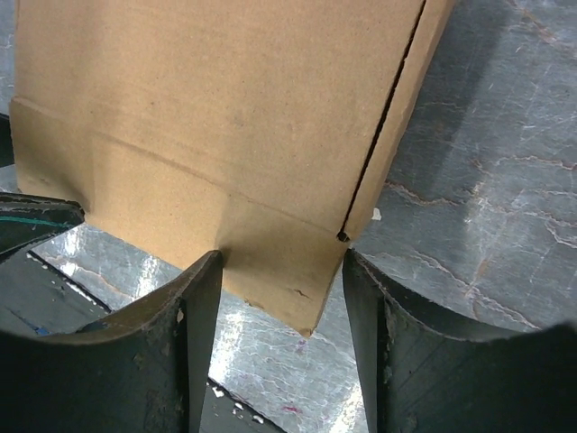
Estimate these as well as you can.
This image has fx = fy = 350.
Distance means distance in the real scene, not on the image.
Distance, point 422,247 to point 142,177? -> Best guess: 13.1 cm.
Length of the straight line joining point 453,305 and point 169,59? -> Roughly 16.3 cm in a straight line.
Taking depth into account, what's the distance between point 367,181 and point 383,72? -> Straight line: 3.4 cm.
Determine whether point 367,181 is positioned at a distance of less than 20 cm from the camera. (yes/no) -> Yes.
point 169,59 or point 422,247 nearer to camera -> Point 169,59 sits closer.
